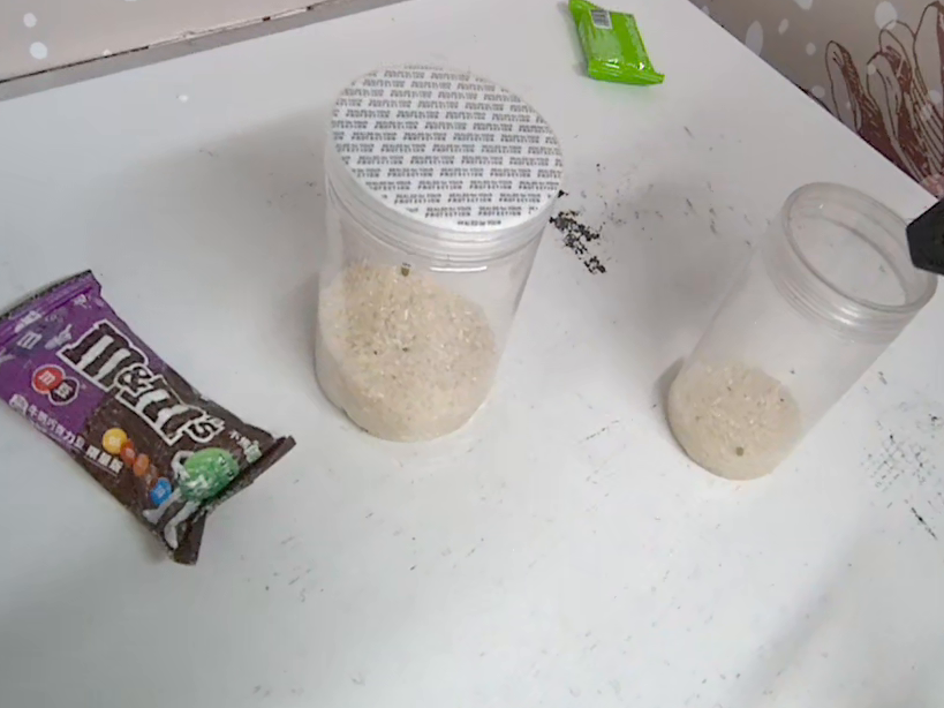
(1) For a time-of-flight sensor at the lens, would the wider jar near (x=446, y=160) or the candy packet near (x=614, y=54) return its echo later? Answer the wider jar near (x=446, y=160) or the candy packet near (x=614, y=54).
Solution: the candy packet
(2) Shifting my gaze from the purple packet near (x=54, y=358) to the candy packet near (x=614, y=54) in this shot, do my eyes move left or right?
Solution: right
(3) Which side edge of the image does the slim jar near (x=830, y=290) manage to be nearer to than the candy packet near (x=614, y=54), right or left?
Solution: right
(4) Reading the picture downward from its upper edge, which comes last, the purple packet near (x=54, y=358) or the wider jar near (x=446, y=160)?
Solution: the purple packet
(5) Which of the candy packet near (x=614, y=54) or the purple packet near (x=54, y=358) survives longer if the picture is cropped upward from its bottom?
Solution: the candy packet
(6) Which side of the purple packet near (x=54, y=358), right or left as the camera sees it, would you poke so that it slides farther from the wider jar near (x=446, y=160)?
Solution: right
